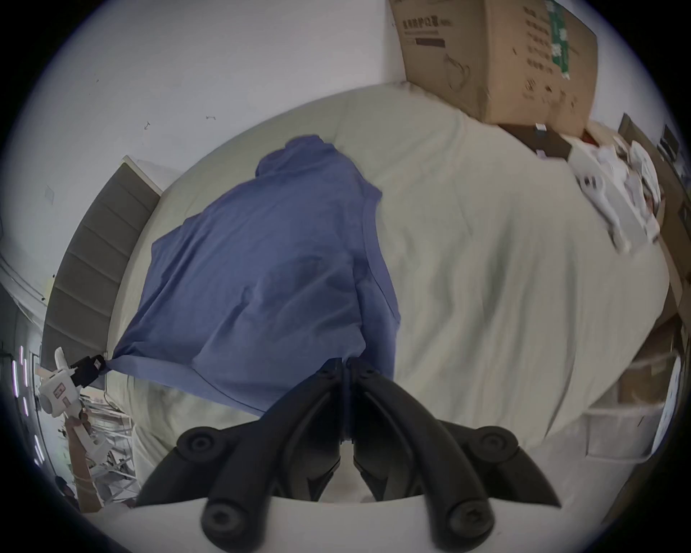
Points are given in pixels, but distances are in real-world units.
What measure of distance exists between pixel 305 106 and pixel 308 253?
82.1 cm

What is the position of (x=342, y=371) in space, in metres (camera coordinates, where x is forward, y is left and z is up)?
(0.092, 0.002, -0.045)

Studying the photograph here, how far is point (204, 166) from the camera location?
0.68 m

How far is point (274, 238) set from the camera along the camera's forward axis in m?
0.30

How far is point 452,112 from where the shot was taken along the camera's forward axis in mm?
386

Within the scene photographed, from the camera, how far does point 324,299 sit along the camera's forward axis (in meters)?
0.22

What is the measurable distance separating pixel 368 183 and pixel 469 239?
6.91 inches

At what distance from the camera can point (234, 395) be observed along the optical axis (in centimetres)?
20.2

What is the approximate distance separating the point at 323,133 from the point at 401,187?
12.70 inches

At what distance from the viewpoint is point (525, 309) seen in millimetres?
169

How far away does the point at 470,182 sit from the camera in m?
0.26

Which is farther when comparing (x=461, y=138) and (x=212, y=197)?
(x=212, y=197)

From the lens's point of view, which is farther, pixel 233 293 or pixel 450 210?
pixel 233 293

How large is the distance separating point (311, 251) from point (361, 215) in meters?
0.09

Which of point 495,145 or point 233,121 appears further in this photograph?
point 233,121

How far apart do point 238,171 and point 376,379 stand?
2.075 feet

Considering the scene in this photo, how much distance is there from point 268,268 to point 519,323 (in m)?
0.32

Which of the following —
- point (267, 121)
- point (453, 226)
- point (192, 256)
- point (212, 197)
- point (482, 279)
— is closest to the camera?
point (482, 279)

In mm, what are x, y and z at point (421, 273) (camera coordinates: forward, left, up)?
(224, -88, 4)

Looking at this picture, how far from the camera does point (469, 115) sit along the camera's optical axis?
14.54 inches

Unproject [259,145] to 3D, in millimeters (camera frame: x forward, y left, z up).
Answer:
(552, 287, 437)

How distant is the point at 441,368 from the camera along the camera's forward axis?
17.4 cm

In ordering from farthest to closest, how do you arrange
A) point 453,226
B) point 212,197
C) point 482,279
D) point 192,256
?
point 212,197 → point 192,256 → point 453,226 → point 482,279
